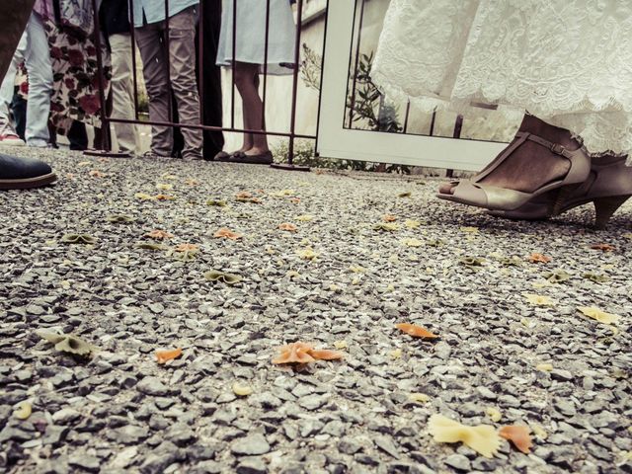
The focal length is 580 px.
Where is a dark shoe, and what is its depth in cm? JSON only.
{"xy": [253, 158], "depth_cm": 234.2}
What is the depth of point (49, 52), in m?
2.36
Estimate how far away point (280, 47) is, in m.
2.24
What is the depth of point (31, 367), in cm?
70.1
